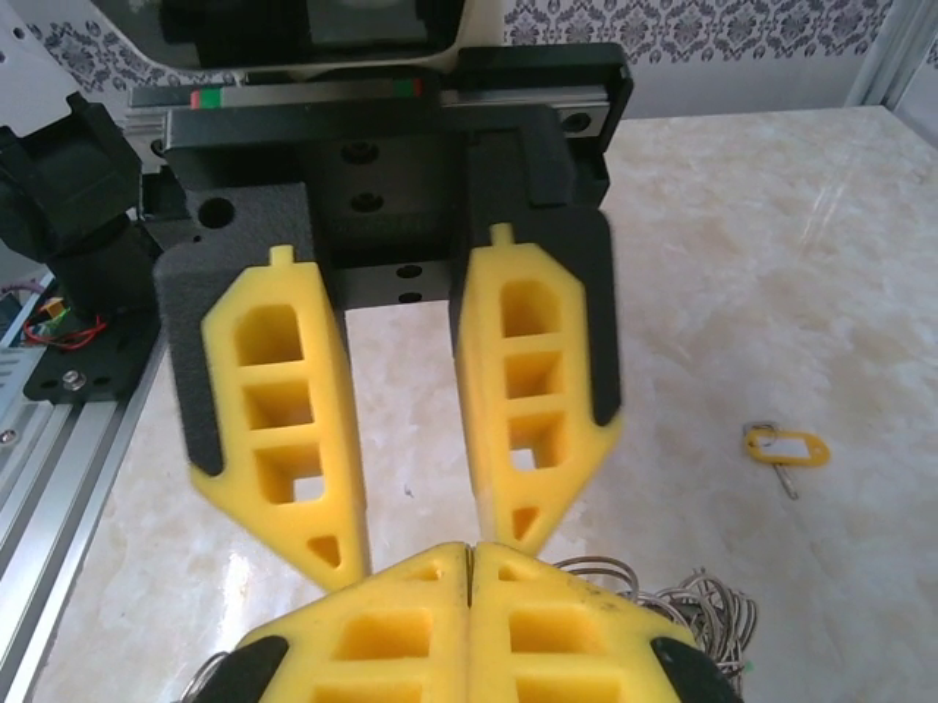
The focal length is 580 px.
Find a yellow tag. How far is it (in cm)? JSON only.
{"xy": [770, 447], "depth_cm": 34.2}
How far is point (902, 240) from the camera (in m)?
0.475
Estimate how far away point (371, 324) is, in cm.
42.5
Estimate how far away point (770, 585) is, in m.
0.291
